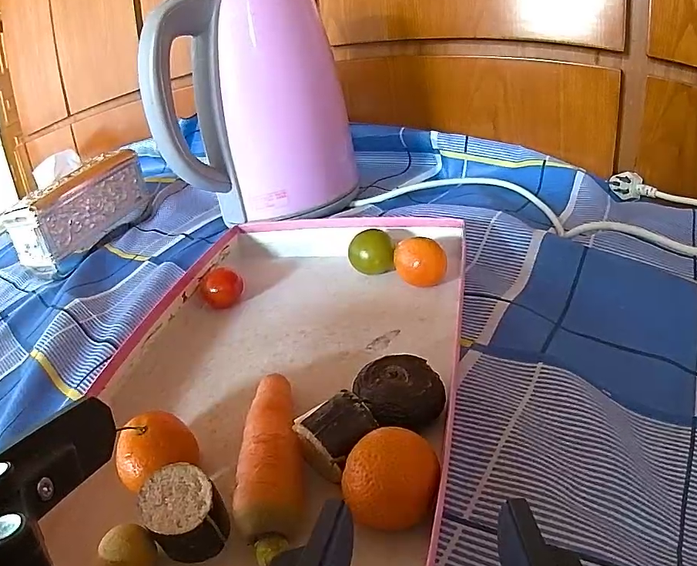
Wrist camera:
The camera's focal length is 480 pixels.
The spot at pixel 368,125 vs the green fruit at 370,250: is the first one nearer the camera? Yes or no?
no
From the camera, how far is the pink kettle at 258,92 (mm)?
approximately 385 millimetres
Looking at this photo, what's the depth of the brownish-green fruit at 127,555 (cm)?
approximately 14.9 centimetres
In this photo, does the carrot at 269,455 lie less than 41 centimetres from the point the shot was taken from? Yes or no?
yes
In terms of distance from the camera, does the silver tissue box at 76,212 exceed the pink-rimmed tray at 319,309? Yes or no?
yes
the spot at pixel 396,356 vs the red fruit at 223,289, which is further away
the red fruit at 223,289
